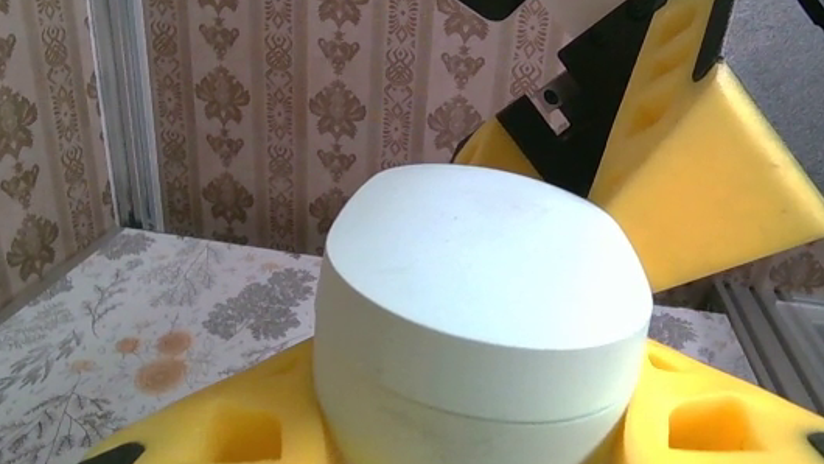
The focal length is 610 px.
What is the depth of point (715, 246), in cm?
10.0
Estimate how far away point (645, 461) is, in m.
0.07
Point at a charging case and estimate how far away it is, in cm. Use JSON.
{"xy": [482, 299], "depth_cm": 6.7}
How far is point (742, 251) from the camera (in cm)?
10.0
